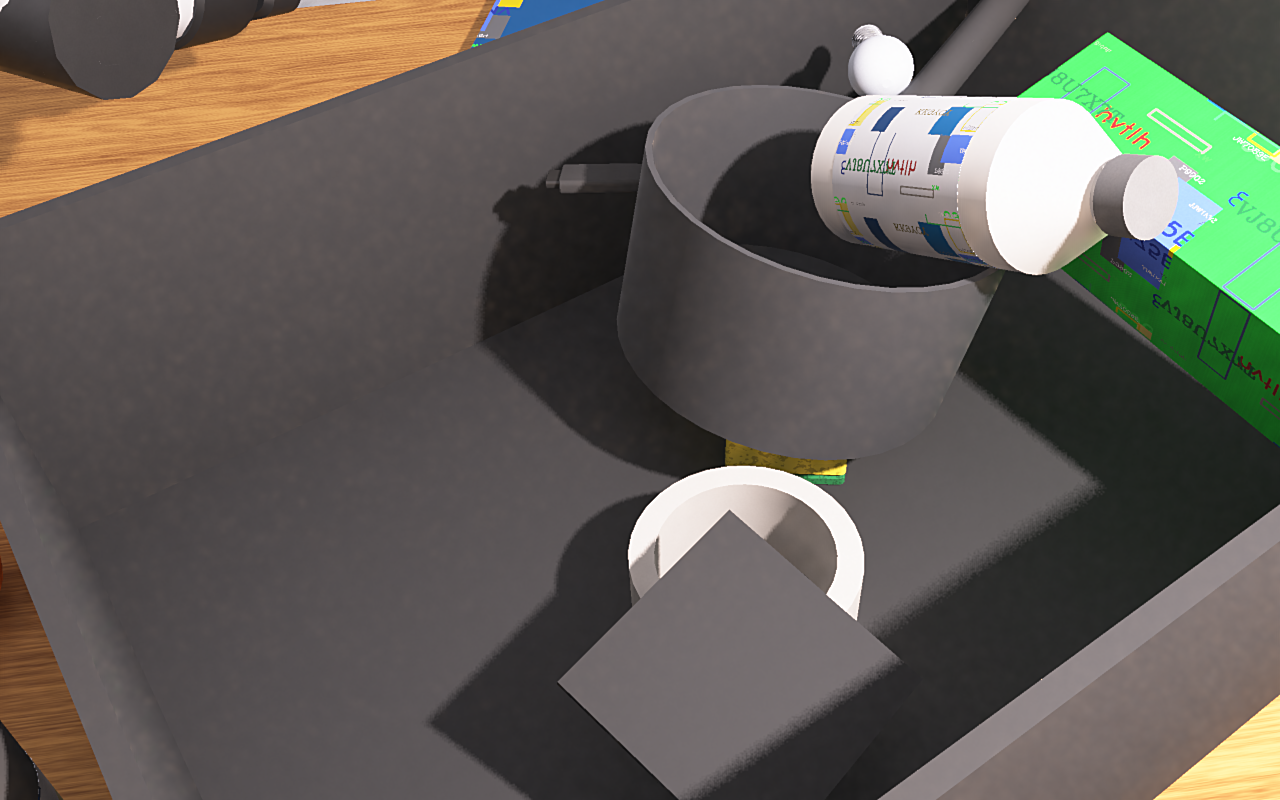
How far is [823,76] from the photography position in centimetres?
71.4

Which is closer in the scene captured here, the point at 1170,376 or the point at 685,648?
the point at 685,648

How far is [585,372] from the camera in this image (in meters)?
0.655

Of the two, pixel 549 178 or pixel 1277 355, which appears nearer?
pixel 1277 355

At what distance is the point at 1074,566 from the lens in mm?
551

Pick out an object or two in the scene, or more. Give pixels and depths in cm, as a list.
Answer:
- bulb (878, 63): 61.3 cm
- plug (595, 178): 57.4 cm

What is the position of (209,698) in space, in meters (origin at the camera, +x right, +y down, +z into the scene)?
(-0.185, 0.128, 0.521)

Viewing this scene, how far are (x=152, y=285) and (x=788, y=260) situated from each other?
31.7 cm

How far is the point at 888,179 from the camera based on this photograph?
501 mm

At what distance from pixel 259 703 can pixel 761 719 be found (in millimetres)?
223

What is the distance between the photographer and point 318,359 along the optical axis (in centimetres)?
61.7

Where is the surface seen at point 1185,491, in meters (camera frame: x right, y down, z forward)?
(0.260, 0.044, 0.580)

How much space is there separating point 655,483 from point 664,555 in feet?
0.230

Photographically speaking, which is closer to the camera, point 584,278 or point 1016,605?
point 1016,605

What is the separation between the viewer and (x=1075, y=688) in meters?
0.319

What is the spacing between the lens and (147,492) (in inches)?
23.72

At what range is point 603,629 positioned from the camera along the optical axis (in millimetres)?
537

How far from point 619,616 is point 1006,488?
198 mm
